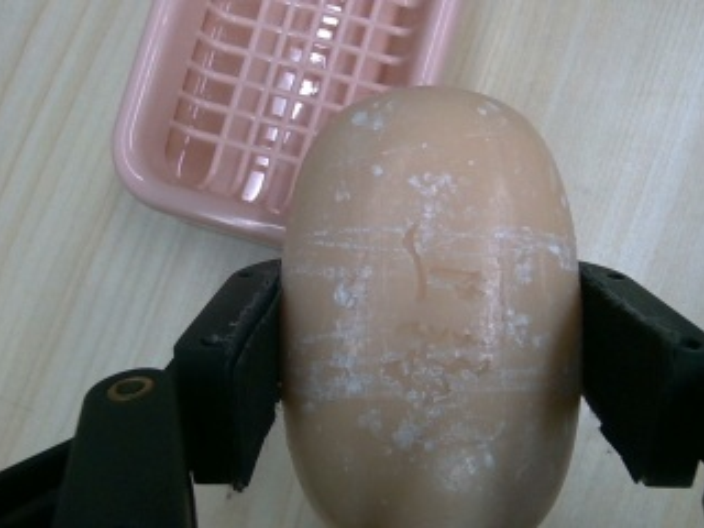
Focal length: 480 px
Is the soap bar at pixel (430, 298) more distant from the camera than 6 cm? yep
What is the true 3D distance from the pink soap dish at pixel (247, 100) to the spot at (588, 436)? around 15.8 cm
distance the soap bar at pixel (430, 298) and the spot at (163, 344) around 12.4 cm
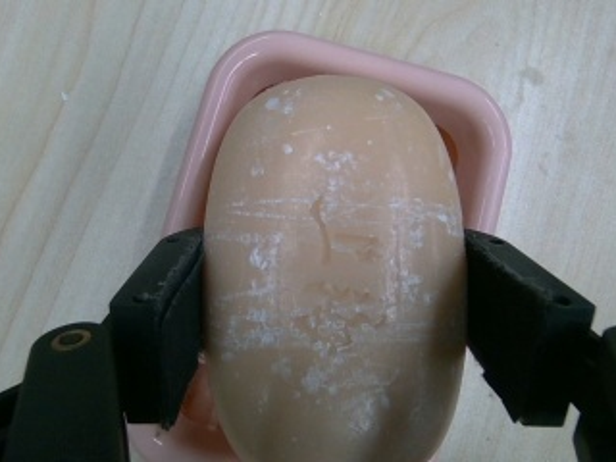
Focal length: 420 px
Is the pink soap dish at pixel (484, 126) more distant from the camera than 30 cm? nope
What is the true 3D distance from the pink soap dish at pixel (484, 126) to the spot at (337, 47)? around 4.5 cm
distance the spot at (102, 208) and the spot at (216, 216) around 7.7 cm
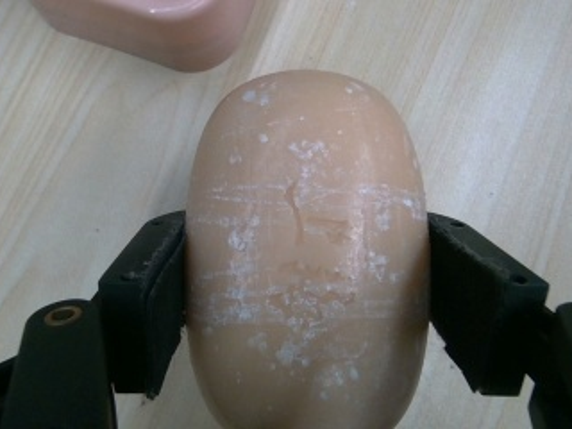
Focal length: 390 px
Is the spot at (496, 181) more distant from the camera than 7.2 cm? yep
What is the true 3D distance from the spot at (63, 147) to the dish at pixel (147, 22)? around 5.9 cm
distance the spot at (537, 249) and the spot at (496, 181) around 2.9 cm
